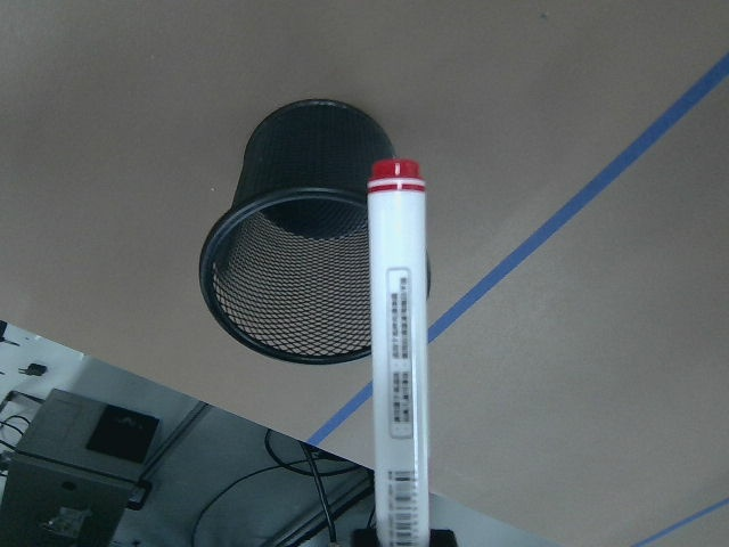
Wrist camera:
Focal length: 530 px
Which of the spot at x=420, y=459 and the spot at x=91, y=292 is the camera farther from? the spot at x=91, y=292
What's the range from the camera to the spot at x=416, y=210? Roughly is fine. 12 cm
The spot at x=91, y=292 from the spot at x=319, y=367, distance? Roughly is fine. 17 cm
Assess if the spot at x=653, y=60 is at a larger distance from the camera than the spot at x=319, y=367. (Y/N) N
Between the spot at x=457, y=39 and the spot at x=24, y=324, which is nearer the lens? the spot at x=457, y=39
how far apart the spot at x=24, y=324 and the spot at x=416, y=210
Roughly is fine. 35 cm
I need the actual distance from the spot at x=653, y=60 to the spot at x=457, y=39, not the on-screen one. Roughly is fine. 10 cm
